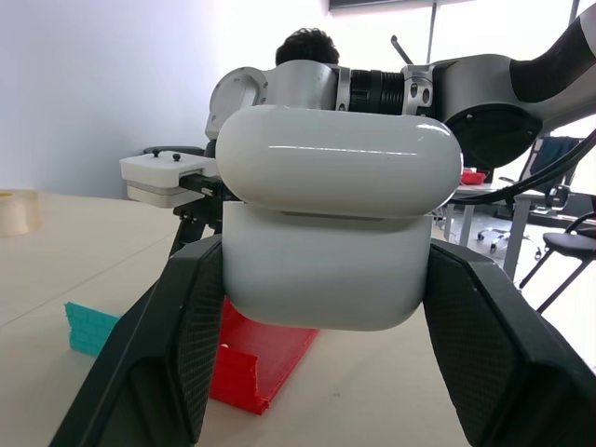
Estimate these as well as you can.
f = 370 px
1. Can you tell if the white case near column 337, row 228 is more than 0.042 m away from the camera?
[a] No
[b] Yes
[b] Yes
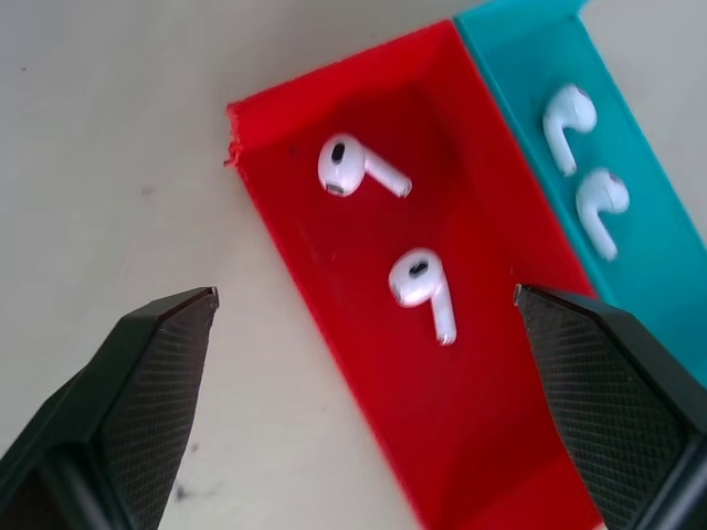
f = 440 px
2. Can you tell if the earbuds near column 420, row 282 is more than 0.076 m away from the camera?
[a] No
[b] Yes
[b] Yes
